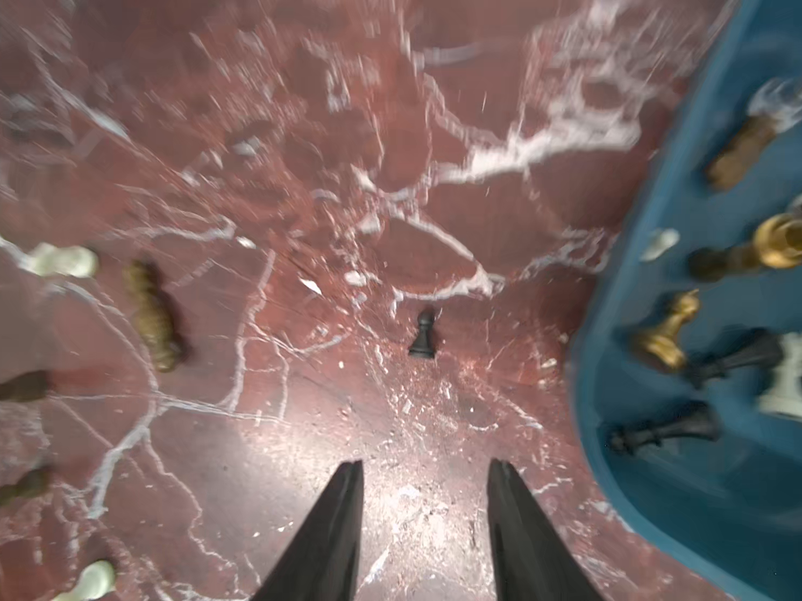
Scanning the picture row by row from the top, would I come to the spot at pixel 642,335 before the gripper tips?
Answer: Yes.
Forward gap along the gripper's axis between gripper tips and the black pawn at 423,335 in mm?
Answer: 102 millimetres.
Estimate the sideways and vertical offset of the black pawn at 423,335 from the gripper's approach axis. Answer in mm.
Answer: It's 1 millimetre to the left and 30 millimetres down in the gripper's frame.
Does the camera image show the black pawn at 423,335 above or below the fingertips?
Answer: The black pawn at 423,335 appears above the fingertips in the camera image.
